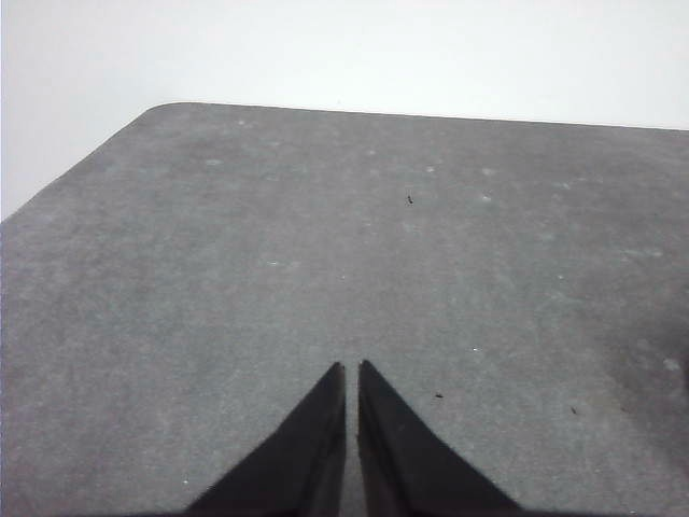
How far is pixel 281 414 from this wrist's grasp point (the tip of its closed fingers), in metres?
0.148

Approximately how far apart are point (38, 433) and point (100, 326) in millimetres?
80

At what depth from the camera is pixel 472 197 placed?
49.3 cm

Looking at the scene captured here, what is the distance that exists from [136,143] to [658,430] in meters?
0.563

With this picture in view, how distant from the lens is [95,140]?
737mm

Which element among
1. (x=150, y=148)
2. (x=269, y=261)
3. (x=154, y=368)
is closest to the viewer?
(x=154, y=368)

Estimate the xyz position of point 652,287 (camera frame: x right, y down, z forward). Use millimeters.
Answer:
(227, 21, 372)

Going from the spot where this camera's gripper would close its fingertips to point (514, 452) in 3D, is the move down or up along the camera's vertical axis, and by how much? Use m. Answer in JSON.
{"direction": "down", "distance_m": 0.067}

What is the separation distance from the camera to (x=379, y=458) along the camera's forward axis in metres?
0.085

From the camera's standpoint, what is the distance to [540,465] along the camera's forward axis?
0.238 meters

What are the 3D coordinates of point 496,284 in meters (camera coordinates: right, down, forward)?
(0.108, 0.019, 0.366)

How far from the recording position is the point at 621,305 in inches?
13.84

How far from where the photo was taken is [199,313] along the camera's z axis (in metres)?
0.321

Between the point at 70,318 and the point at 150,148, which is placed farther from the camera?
the point at 150,148

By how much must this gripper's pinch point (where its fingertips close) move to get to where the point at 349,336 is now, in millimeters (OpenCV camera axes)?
(-3, 19, 186)

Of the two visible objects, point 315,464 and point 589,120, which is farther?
point 589,120

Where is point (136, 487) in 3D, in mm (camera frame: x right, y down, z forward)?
(-97, 102, 219)

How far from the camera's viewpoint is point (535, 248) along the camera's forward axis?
0.413m

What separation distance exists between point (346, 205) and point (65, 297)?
0.243 meters

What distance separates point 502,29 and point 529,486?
59.8 cm

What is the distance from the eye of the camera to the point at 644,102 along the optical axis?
0.701 m

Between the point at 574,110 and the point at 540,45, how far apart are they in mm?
110

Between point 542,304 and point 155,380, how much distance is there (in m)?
0.258

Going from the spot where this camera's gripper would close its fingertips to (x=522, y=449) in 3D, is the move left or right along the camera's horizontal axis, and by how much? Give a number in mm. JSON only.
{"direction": "right", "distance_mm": 84}

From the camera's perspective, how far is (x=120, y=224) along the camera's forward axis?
41.3 centimetres

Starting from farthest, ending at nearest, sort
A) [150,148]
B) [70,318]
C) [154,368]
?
[150,148] > [70,318] > [154,368]

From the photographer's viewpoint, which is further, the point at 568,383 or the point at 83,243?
the point at 83,243
